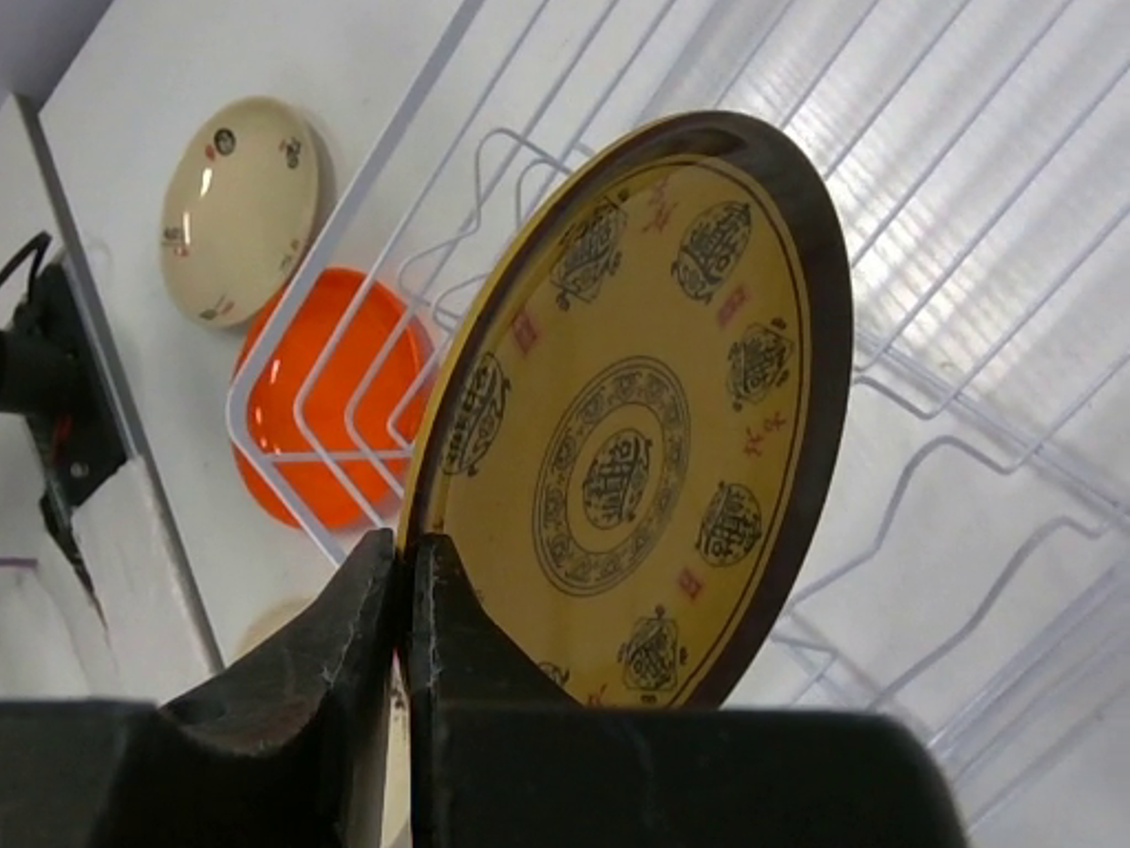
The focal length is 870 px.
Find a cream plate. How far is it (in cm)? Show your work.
Location: (243, 193)
Endpoints: (188, 315), (292, 108)
Size in the image = √((292 − 188)² + (315 − 108)²) = 232 px
Physical size ≈ 15.1 cm
Distance = focal length × physical size ÷ size in the image = 870 × 15.1 ÷ 232 = 56.6 cm
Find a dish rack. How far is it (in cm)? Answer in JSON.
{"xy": [941, 62], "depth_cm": 32.8}
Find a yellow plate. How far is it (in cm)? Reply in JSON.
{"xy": [627, 453], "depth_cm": 18.7}
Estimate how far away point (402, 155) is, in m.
0.488
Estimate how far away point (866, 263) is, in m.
0.338
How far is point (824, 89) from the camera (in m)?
0.353
